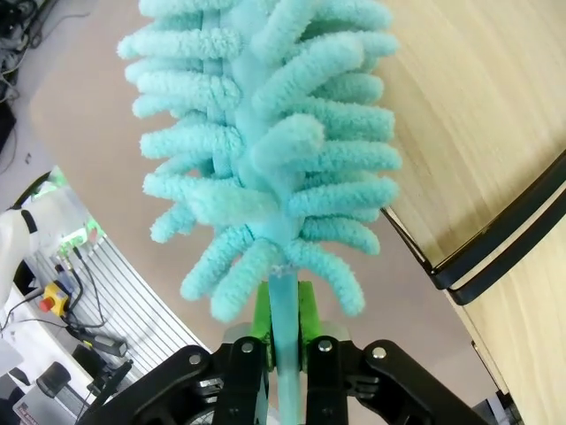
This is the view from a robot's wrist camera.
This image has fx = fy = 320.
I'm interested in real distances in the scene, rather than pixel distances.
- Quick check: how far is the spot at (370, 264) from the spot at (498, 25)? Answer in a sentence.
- They're about 0.436 meters apart.
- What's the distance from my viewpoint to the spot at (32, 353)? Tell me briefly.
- About 0.787 meters.
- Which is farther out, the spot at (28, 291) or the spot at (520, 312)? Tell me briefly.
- Probably the spot at (28, 291).
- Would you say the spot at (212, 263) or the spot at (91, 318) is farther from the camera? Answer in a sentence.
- The spot at (91, 318) is farther.
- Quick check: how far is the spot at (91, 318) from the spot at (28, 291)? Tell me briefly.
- Around 0.261 meters, point to point.
